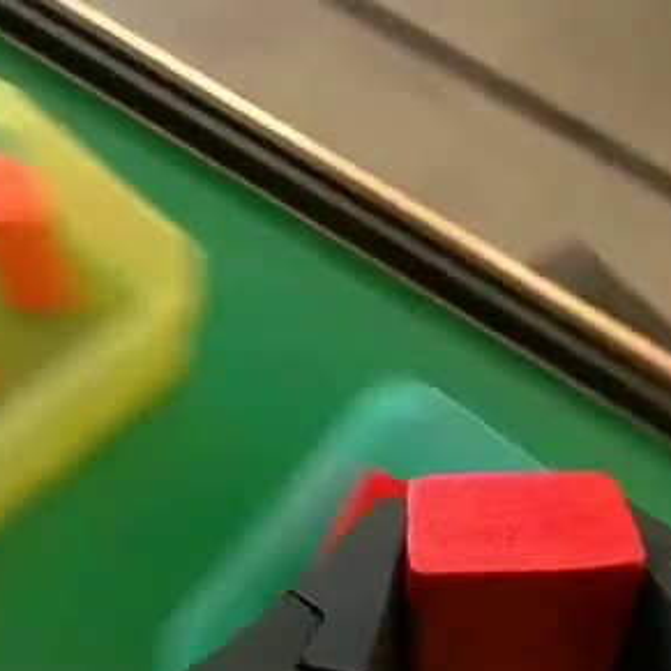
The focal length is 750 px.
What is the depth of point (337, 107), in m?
1.621
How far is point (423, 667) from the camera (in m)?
0.086
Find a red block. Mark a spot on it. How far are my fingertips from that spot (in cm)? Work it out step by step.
Where the fingertips would meet: at (515, 528), depth ≈ 10.9 cm
Red block: at (522, 536), depth ≈ 8.3 cm
Ahead = object depth - fingertip depth = 8.3 - 10.9 = -2.6 cm
Right of the fingertips ≈ -0.2 cm
Down from the fingertips ≈ -0.4 cm
Distance = sqrt(ahead^2 + right^2 + down^2) = sqrt((-2.6)^2 + (-0.2)^2 + (-0.4)^2) = 2.6 cm
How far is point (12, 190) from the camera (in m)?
0.281
